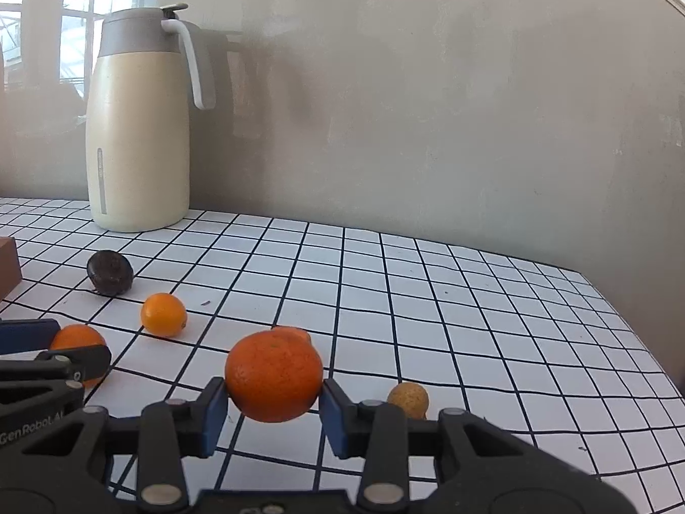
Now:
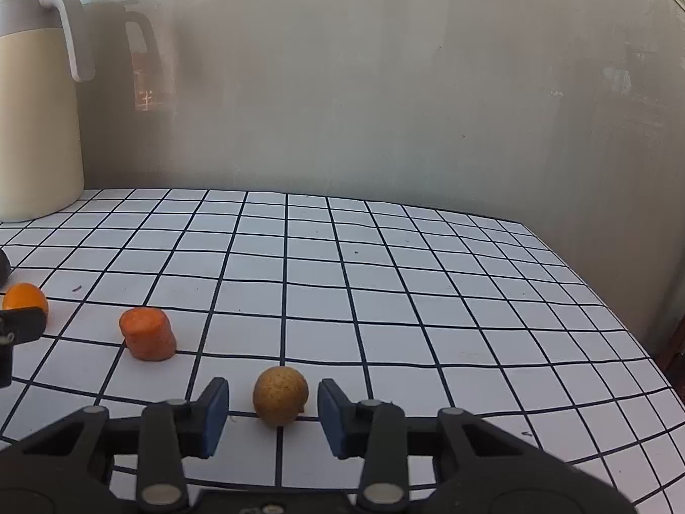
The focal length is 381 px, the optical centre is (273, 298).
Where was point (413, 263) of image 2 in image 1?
[492, 306]
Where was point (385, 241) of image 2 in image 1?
[468, 284]
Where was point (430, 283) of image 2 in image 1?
[507, 324]
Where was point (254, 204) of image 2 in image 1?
[352, 240]
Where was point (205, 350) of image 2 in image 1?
[334, 366]
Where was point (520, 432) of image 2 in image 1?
[576, 448]
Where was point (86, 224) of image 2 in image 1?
[198, 243]
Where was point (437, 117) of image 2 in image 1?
[513, 171]
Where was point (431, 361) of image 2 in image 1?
[510, 388]
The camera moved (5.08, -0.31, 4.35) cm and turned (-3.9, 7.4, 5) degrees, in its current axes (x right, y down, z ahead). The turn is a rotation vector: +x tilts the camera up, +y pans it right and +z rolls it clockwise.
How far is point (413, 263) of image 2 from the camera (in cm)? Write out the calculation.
Same point in image 1: (492, 306)
Lens distortion: too large to triangulate
Depth: about 32.1 cm
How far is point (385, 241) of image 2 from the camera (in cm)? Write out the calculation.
Same point in image 1: (468, 284)
Lens distortion: too large to triangulate
Depth: about 35.4 cm
